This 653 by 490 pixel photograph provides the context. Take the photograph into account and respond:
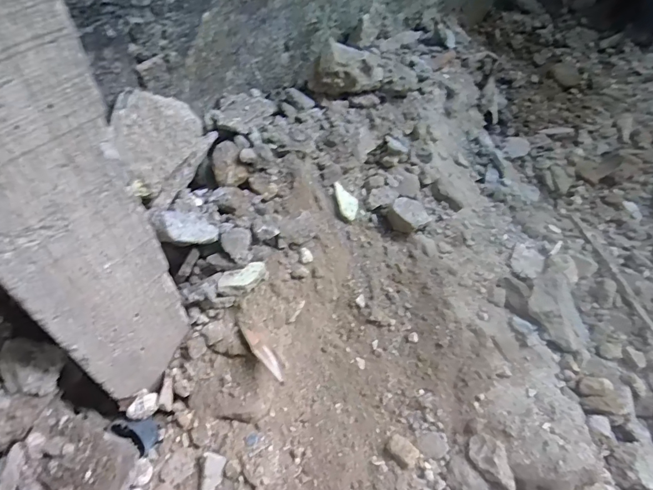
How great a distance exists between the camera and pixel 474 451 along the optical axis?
53.8 cm

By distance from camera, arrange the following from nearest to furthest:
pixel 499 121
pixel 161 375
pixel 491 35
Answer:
1. pixel 161 375
2. pixel 499 121
3. pixel 491 35

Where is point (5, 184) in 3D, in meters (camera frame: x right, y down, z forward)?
(-0.210, -0.039, 0.263)

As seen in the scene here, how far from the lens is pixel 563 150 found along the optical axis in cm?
85.1

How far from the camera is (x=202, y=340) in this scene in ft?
1.724

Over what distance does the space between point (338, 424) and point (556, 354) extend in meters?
0.335

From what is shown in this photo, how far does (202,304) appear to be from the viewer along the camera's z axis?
1.769 ft

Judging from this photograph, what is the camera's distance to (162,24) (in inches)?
18.13

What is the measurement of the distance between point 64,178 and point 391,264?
1.445 feet

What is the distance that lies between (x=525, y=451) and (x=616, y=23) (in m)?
1.065

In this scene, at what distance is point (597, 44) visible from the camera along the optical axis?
1098 mm

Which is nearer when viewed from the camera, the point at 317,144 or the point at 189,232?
the point at 189,232

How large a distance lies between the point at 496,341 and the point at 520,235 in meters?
0.205

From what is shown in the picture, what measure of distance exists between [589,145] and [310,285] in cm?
65.9

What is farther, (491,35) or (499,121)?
(491,35)

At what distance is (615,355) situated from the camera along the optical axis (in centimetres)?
65.9

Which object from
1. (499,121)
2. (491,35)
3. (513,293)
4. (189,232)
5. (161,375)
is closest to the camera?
(189,232)

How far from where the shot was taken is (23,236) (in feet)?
0.958

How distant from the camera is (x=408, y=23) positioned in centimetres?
87.4

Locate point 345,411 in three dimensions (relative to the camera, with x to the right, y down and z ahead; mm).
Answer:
(24, 221, 575)

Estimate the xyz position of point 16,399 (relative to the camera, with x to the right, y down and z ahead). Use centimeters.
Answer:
(-32.8, 16.4, 42.7)

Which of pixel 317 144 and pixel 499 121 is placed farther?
pixel 499 121

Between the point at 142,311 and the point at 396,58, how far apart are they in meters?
0.516
